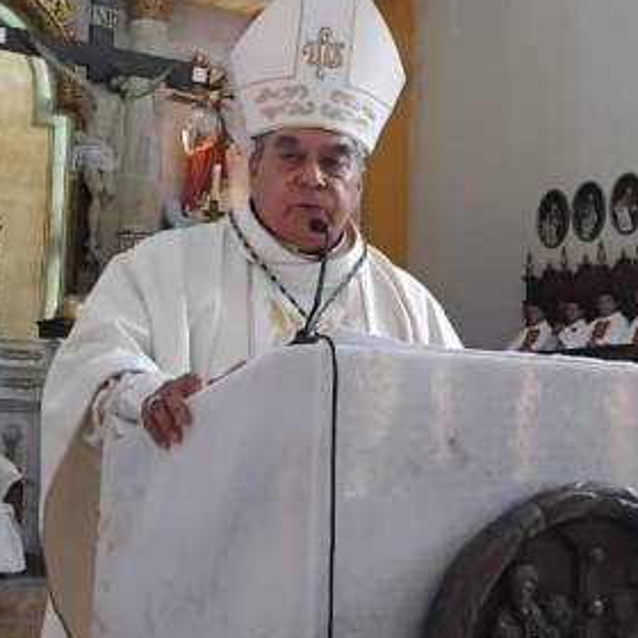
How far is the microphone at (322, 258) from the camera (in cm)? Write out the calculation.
Edge pixels: (324, 221), (306, 342)
True span parallel to the image plane ≈ 20.6 cm
Span in pixels = √((324 - 306)² + (342 - 221)²) = 122 px
Focal length ≈ 1580 px
Depth = focal length × true span / span in pixels = 1580 × 20.6 / 122 = 266.8 cm
